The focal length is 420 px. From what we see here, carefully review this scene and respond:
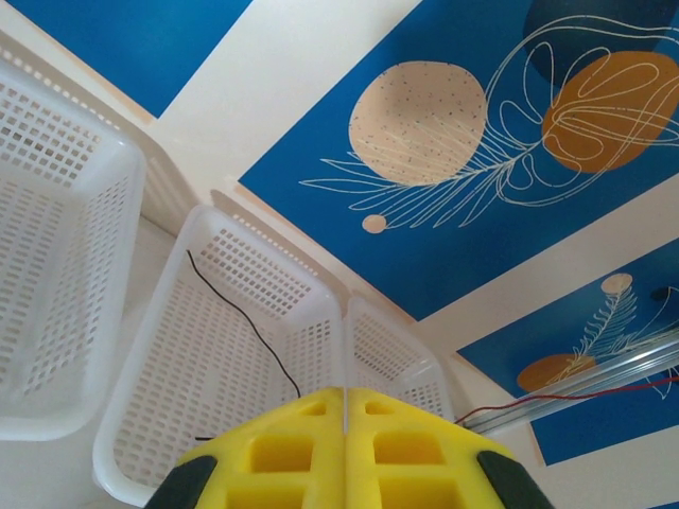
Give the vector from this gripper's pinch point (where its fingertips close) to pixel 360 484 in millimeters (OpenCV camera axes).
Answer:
(1, -3, -36)

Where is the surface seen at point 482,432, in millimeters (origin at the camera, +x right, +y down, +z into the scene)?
(338, 424, 986)

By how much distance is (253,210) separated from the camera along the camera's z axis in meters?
0.608

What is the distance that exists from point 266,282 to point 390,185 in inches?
8.92

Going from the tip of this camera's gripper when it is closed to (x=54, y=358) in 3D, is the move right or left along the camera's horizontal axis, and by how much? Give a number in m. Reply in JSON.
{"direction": "left", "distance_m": 0.247}

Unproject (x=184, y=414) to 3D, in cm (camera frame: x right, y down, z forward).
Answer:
(-17.3, 17.8, 46.0)

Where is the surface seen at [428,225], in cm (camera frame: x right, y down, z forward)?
(13.2, -4.3, 62.8)

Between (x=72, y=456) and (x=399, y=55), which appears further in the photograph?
(x=399, y=55)

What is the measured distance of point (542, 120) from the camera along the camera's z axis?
0.525 meters

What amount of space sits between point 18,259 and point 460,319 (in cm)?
66.1

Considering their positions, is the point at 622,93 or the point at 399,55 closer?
the point at 399,55

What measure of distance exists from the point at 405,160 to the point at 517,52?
0.583 feet

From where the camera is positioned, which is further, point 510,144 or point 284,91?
point 510,144

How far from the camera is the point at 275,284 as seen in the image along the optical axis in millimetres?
615

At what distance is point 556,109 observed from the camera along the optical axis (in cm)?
51.6

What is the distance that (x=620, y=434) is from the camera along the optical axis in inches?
31.76

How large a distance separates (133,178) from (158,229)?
0.475ft

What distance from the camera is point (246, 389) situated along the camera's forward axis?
1.785 ft

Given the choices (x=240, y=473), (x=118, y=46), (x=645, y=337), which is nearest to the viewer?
(x=240, y=473)

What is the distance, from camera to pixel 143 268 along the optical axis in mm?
540

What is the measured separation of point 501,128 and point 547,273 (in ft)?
0.949

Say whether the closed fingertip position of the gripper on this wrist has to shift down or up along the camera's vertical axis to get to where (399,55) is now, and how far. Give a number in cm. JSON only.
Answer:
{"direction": "up", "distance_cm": 26.1}

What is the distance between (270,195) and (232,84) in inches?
6.21

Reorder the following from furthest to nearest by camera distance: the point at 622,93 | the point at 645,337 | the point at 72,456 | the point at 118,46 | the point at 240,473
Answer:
the point at 645,337, the point at 622,93, the point at 118,46, the point at 72,456, the point at 240,473

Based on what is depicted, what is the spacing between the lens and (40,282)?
1.381 ft

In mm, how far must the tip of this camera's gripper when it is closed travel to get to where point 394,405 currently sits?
17

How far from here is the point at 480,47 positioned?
0.468m
